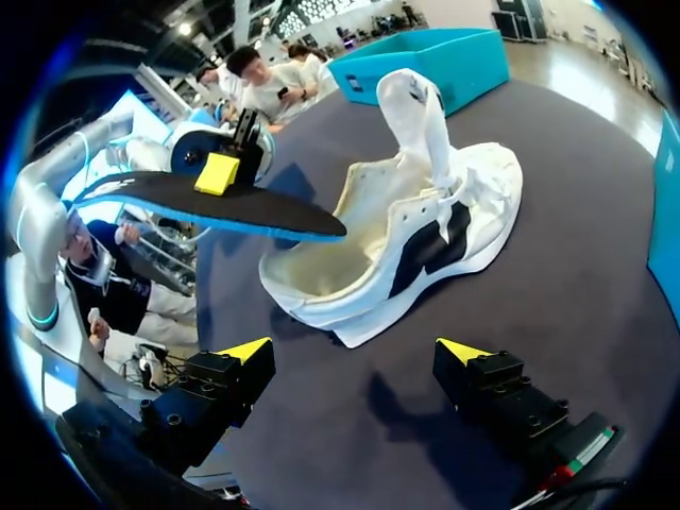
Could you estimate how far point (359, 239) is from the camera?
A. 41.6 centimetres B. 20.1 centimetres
B. 20.1 centimetres
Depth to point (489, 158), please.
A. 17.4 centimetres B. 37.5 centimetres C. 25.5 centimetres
A. 17.4 centimetres
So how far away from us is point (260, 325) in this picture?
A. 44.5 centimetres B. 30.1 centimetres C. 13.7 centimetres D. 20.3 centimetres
B. 30.1 centimetres
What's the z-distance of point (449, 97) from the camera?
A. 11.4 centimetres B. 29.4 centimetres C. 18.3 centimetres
B. 29.4 centimetres
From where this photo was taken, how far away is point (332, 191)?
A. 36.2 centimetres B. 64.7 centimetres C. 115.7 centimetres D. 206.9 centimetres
A. 36.2 centimetres
